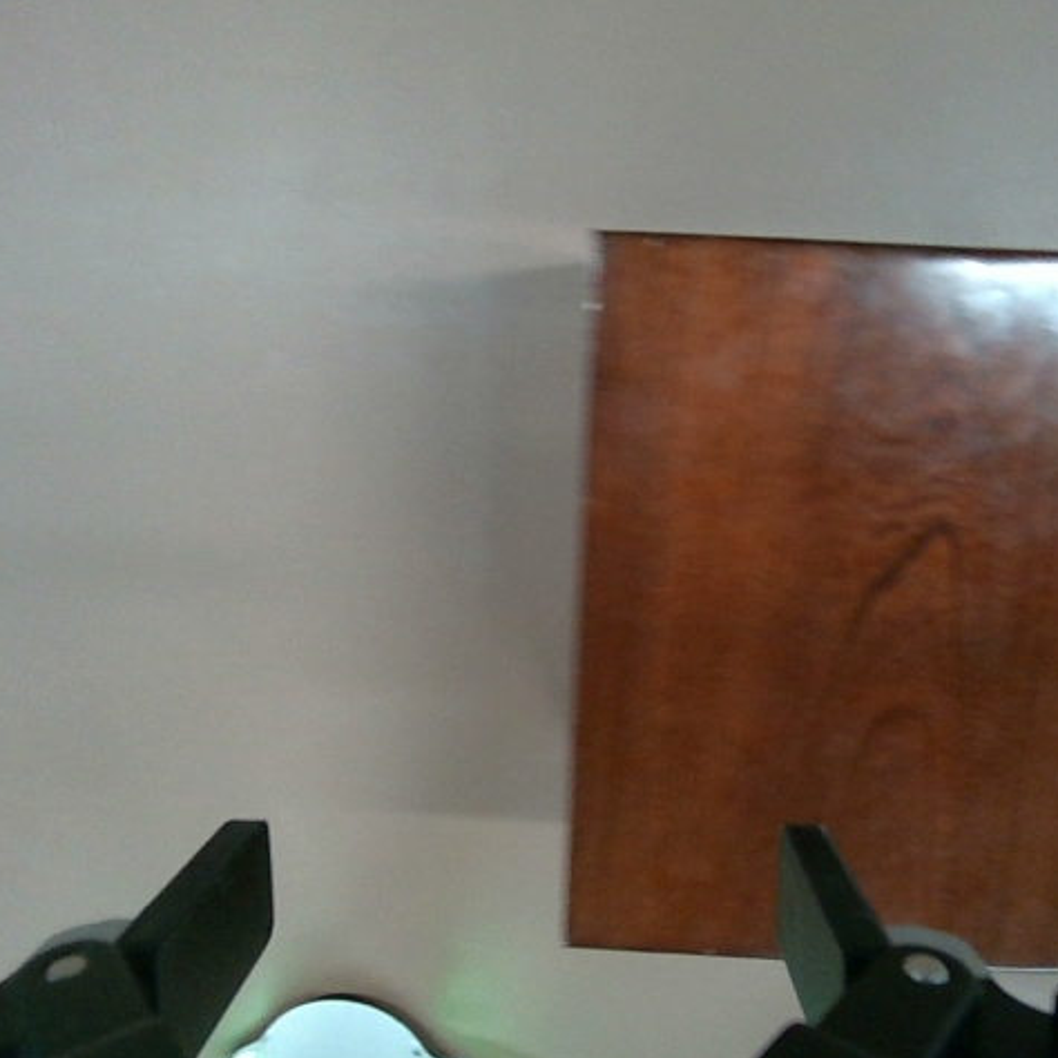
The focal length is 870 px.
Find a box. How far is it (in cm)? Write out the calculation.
Position in the image: (882, 588)
Endpoints: (879, 907), (912, 248)
Apparent size = √((912 - 879)² + (907 - 248)²) = 660 px
Real size ≈ 30.8 cm
Depth = focal length · real size / apparent size = 870 · 30.8 / 660 = 40.6 cm
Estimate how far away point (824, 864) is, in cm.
13.2
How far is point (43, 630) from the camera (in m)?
0.634
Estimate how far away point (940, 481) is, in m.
0.371
